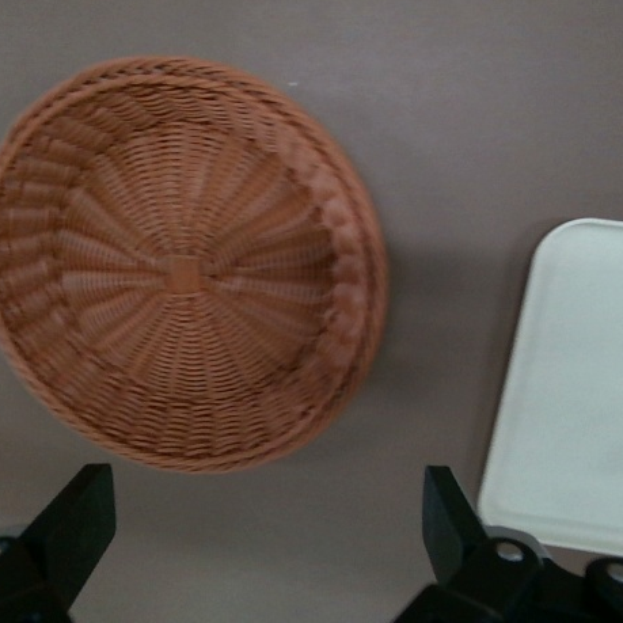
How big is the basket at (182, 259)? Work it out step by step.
Real size ≈ 28.6 cm
Edges: (27, 110), (333, 415)
Apparent size = √((333 − 27)² + (415 − 110)²) = 432 px
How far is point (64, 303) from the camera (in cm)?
42.0
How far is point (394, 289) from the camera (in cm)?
39.9
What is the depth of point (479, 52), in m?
0.349
